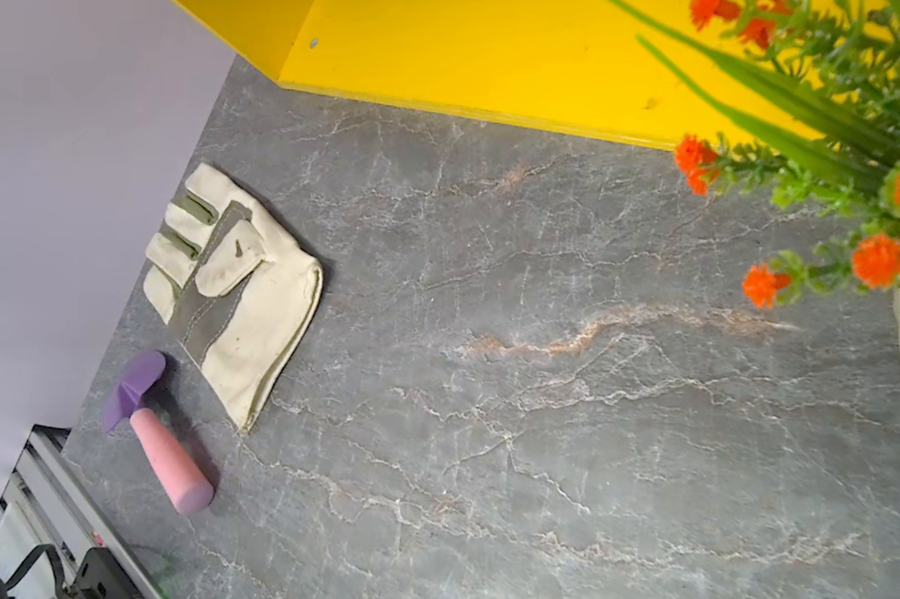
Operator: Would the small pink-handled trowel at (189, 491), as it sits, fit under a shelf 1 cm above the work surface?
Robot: nope
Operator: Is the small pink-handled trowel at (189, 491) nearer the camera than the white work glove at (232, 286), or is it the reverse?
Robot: the small pink-handled trowel
